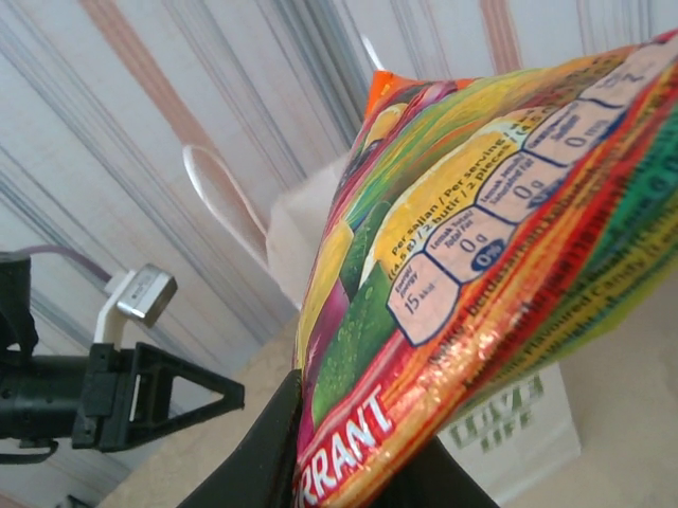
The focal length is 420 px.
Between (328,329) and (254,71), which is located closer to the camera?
(328,329)

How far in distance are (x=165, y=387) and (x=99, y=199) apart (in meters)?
0.373

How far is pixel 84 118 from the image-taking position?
52.4 cm

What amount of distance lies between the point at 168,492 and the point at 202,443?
68 mm

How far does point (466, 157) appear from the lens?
0.072m

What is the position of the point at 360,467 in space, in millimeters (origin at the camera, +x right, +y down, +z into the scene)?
(4, 32, 61)

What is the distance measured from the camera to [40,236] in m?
0.529

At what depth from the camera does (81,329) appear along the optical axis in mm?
581

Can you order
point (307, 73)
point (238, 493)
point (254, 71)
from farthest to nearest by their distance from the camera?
point (307, 73), point (254, 71), point (238, 493)

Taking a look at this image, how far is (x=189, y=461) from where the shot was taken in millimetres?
560

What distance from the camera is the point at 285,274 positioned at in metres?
0.333

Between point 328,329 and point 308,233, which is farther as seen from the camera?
point 308,233

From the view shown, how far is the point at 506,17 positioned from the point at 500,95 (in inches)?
17.51

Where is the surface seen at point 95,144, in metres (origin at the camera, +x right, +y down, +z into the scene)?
(-0.313, -0.139, 0.538)

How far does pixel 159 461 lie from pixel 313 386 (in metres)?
0.628

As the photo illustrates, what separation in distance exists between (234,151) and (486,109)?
602mm

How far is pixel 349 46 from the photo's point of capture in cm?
64.6

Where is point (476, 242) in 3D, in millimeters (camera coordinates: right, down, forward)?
(20, -1, 60)

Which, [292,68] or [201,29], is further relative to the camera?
[292,68]

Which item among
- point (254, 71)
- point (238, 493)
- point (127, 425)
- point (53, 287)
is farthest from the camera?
point (254, 71)

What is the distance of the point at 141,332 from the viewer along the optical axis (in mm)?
628

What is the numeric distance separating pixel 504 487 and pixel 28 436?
0.361m

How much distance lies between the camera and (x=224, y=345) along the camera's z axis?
2.326ft
